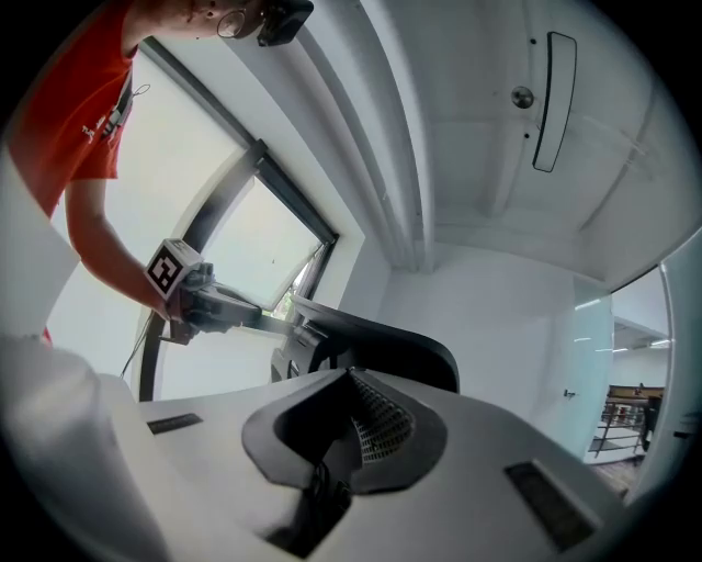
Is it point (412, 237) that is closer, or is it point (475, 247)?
point (412, 237)

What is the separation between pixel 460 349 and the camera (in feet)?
5.553

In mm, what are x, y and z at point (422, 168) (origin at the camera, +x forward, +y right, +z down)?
(877, 447, -698)

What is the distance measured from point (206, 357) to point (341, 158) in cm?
156.0

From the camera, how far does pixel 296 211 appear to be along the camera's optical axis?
1099 mm

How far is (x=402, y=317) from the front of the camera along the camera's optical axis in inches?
81.92

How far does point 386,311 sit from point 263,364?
1.578m

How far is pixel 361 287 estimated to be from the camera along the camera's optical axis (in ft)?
5.096

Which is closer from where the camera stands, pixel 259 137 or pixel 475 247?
pixel 259 137

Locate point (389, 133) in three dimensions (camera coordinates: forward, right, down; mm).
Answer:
(739, 216, -823)

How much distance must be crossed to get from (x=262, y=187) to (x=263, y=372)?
1.407 metres

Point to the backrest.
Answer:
[386, 340]

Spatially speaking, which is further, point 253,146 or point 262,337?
point 262,337

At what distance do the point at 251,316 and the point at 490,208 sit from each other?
3194 mm

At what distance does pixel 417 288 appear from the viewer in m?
2.146

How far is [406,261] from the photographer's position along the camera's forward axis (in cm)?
208.9

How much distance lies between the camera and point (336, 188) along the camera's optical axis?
0.951 metres

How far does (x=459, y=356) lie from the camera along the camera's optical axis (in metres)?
1.671
